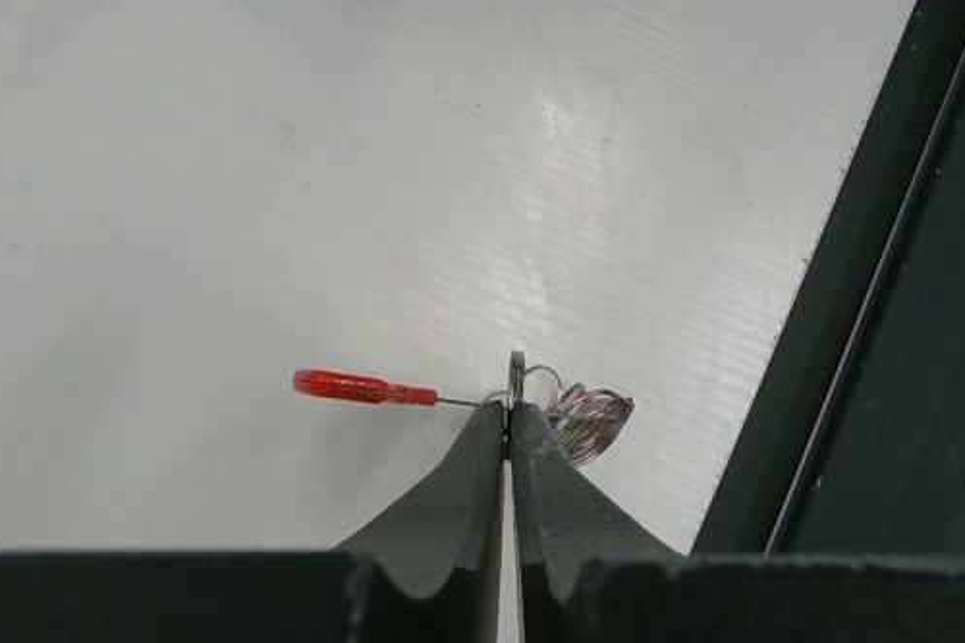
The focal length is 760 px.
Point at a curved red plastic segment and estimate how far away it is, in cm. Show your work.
Location: (321, 383)
Endpoints: (293, 380), (437, 399)
Size in the image = √((437 - 293)² + (399 - 380)²) = 145 px
Actual size ≈ 5.8 cm
Depth = focal length × actual size / size in the image = 760 × 5.8 / 145 = 30.4 cm
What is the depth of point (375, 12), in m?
0.32
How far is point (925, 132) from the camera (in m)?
0.34
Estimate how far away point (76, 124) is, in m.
0.31
